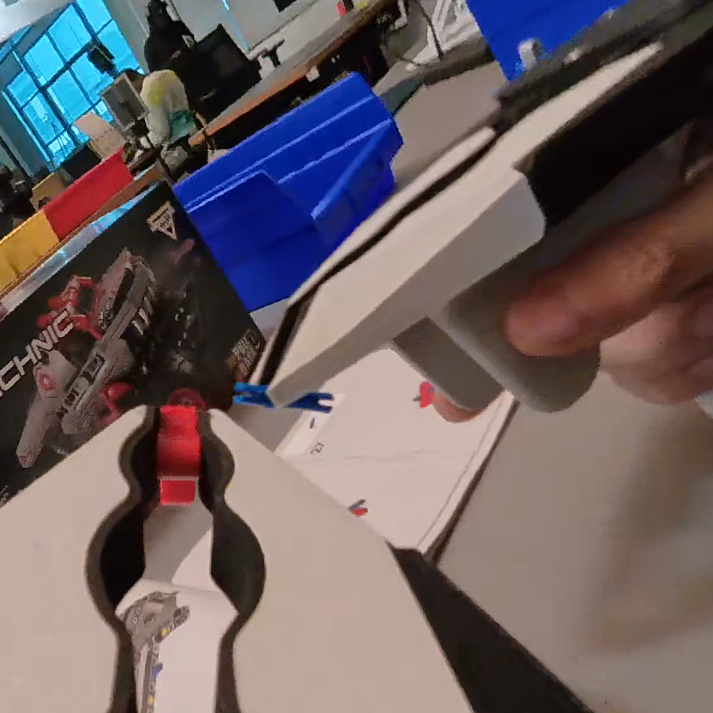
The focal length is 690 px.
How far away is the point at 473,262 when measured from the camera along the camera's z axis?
15.8cm

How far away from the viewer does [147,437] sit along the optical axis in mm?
116

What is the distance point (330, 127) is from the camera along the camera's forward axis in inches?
28.63

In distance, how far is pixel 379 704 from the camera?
71 mm

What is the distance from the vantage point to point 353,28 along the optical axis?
3.444m

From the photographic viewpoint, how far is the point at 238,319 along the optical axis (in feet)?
1.620

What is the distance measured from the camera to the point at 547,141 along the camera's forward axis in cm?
15.8

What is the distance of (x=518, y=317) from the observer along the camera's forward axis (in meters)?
0.168
